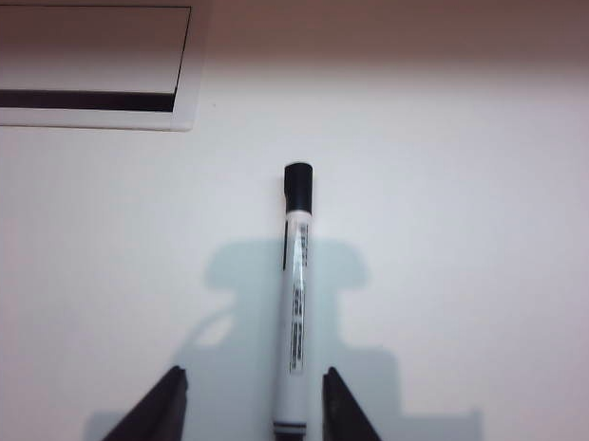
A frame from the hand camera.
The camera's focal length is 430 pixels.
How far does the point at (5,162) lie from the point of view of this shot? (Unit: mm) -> roughly 275 millimetres
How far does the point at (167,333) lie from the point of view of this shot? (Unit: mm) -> roughly 232 millimetres
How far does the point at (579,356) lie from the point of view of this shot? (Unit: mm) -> roughly 223 millimetres
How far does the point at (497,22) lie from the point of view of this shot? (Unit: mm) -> roughly 315 millimetres
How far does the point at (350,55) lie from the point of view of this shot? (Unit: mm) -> roughly 305 millimetres
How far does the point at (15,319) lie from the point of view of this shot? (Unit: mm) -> roughly 236 millimetres
